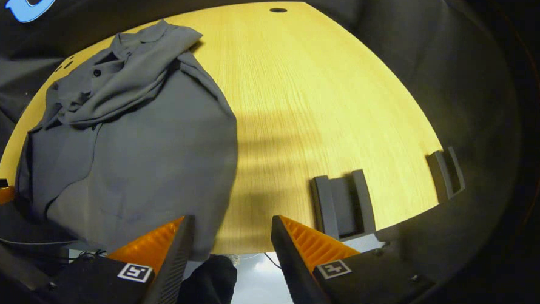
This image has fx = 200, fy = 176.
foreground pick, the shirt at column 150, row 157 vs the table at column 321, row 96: the shirt
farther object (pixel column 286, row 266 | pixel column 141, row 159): pixel column 141, row 159
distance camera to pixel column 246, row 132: 23.0 cm
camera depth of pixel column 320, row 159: 21.2 cm
